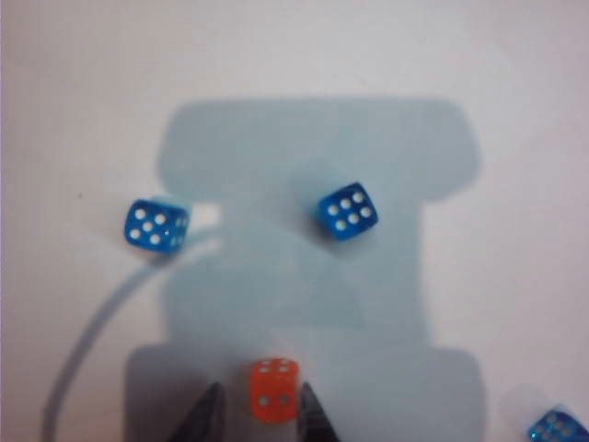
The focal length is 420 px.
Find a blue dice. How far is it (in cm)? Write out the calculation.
Pixel: (346, 212)
Opposite edges: (324, 225), (370, 200)
Size in the image = √((370 - 324)² + (225 - 200)²) = 52 px
Actual size ≈ 1.3 cm
Distance from the camera = focal length · actual size / size in the image = 420 · 1.3 / 52 = 10.5 cm
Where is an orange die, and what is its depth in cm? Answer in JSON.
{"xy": [274, 377], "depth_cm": 10.2}
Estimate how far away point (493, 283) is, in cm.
11.0
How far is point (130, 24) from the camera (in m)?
0.112
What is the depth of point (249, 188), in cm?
11.1
